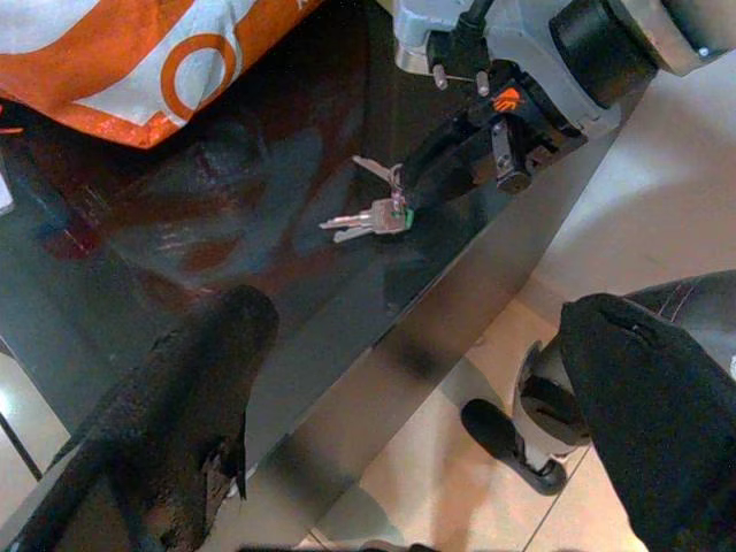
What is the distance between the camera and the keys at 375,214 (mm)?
272 millimetres
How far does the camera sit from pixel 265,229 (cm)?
28.4 centimetres
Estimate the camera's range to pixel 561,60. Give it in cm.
17.6 centimetres
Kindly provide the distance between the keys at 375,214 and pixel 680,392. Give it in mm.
213 millimetres
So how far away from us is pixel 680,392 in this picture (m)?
0.070 metres
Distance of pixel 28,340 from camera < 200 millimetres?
no
